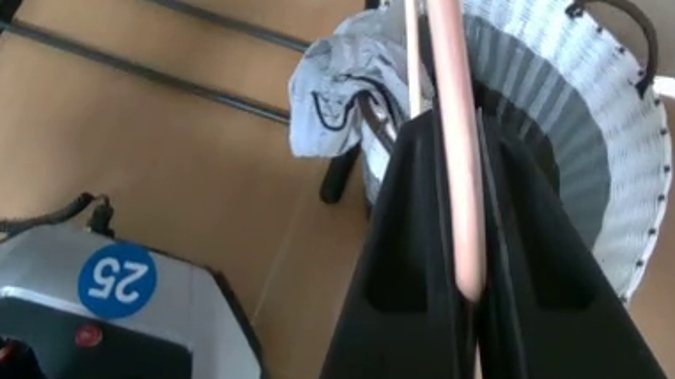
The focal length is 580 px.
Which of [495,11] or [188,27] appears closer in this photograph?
[495,11]

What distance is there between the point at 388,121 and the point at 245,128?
527 millimetres

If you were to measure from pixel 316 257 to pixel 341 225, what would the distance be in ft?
0.226

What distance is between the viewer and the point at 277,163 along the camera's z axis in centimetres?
105.7

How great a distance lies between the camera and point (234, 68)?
1108 millimetres

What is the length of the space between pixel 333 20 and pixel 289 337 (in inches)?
23.49

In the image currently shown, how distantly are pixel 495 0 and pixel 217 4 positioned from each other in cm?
58.3

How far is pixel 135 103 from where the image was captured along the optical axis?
3.610 feet

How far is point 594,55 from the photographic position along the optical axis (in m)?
0.694

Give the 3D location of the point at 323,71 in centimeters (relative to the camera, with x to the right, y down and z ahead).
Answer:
(-1.3, -12.7, 62.2)

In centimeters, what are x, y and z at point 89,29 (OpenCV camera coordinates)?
(-46.1, -30.4, 113.5)

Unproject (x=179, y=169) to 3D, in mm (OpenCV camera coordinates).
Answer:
(-273, -38, 1065)

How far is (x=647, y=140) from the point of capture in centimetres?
64.5

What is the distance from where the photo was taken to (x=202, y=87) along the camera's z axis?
1098 millimetres

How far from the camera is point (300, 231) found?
40.46 inches

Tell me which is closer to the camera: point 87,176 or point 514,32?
point 514,32

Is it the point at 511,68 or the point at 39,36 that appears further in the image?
the point at 39,36

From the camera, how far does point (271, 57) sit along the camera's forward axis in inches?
43.66

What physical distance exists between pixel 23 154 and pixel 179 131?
10.49 inches

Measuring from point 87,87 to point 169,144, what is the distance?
18.9 centimetres

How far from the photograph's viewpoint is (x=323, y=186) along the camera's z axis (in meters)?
1.028
